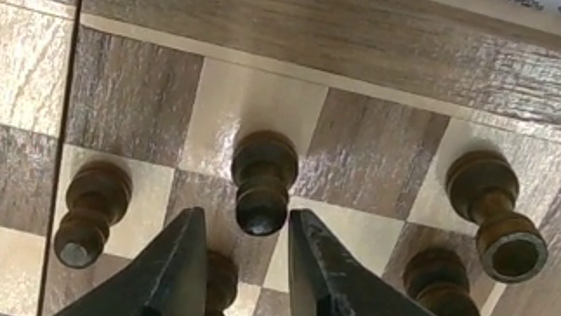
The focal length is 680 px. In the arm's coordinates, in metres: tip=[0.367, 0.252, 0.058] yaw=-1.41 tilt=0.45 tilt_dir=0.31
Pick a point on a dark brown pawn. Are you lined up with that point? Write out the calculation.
Dark brown pawn: at (98, 197)
Spot straight below the gripper: (242, 227)
Offset right in the picture ≈ -0.034 m
Offset up in the picture ≈ 0.001 m
Picture right, in the arm's axes = (cos(yaw), sin(yaw)) = (cos(-1.41), sin(-1.41)) = (0.160, -0.987)
Picture up, in the arm's axes = (-sin(yaw), cos(yaw)) = (0.987, 0.160)
Move = offset right · picture right + offset up · picture up = -0.034 · (0.160, -0.987) + 0.001 · (0.987, 0.160) = (-0.004, 0.034) m
New position = tip + move = (0.367, 0.252) + (-0.004, 0.034) = (0.363, 0.286) m
Length of the move = √((-0.004)² + 0.034²) = 0.034 m
Lined up (within 0.02 m)? 0.034 ≥ 0.02, so no
